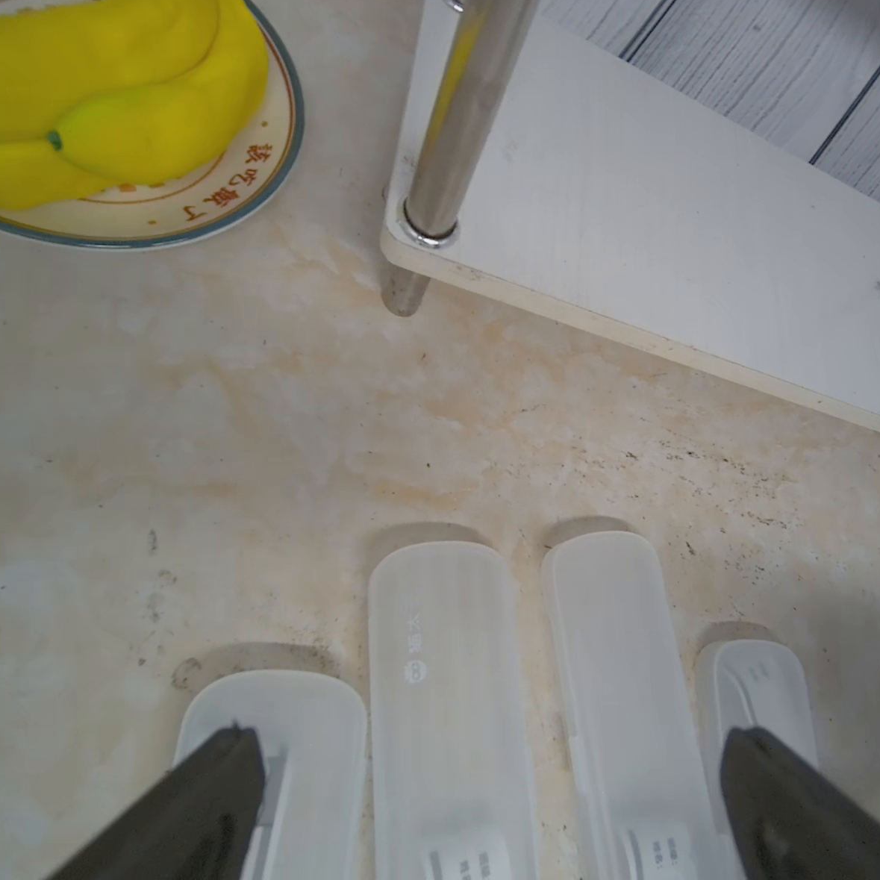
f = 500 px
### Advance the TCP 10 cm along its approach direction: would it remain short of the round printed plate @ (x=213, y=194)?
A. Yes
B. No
A

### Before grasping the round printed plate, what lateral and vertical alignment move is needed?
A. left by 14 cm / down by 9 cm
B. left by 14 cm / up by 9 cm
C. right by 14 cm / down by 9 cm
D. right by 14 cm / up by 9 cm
B

